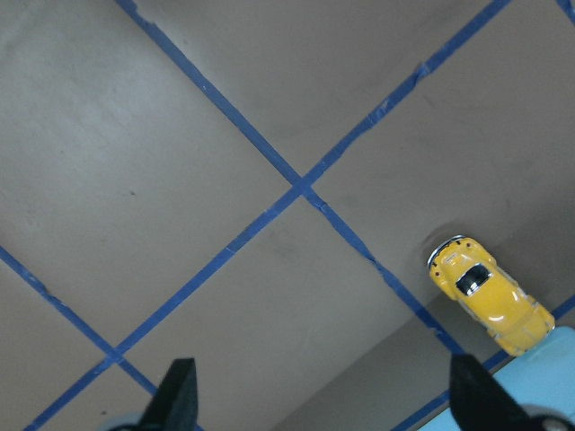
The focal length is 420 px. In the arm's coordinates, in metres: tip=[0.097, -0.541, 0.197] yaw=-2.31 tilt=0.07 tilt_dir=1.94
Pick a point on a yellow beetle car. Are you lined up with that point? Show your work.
Yellow beetle car: pixel (468, 274)
Spot straight below the gripper: (310, 241)
Offset right in the picture ≈ 0.125 m
Offset up in the picture ≈ -0.021 m
Picture right, in the arm's axes = (cos(yaw), sin(yaw)) = (cos(-2.31), sin(-2.31)) = (-0.674, -0.739)
Picture up, in the arm's axes = (-sin(yaw), cos(yaw)) = (0.739, -0.674)
Move = offset right × picture right + offset up × picture up = 0.125 × (-0.674, -0.739) + (-0.021) × (0.739, -0.674) = (-0.100, -0.078) m
Goal = tip + move = (0.097, -0.541) + (-0.100, -0.078) = (-0.003, -0.619) m
Distance to move = √((-0.100)² + (-0.078)²) = 0.127 m
Lined up (within 0.02 m)? 0.127 ≥ 0.02, so no
